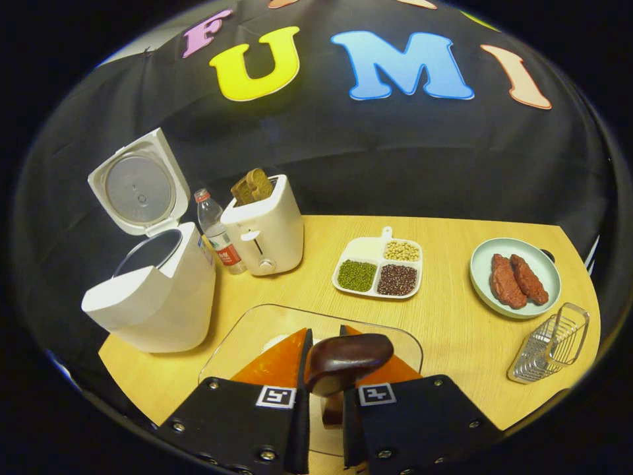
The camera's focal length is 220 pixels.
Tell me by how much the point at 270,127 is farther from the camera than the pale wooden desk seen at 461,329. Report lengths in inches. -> 11.9
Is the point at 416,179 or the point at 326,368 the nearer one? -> point at 326,368
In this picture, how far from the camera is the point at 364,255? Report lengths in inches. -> 16.3
